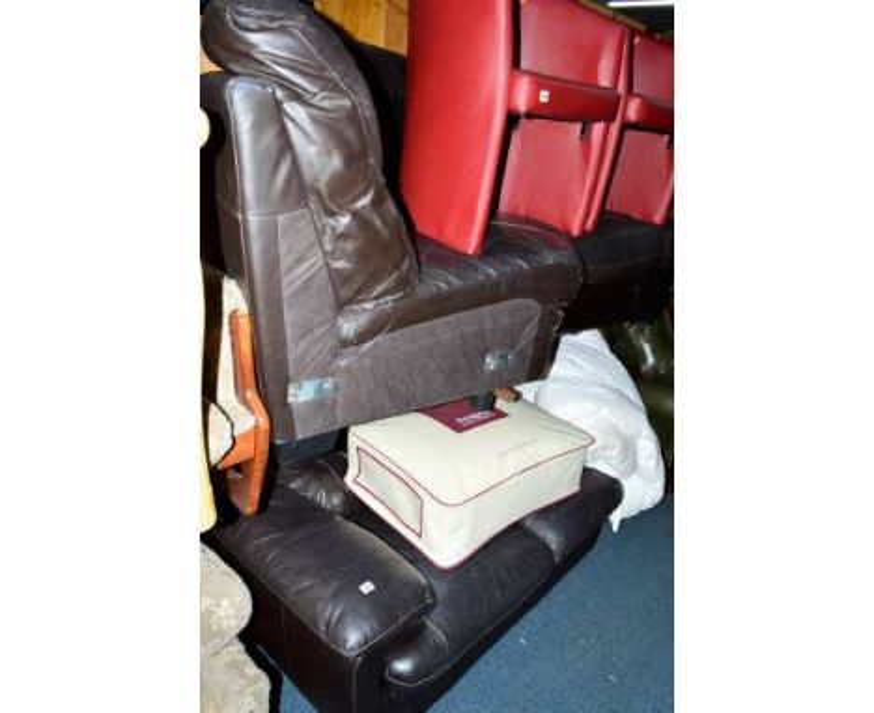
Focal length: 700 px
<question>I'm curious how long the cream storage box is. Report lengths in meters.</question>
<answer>0.59 metres</answer>
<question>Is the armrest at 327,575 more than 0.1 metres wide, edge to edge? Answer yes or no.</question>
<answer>Yes</answer>
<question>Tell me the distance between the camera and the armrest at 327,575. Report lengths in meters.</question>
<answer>1.45 metres</answer>
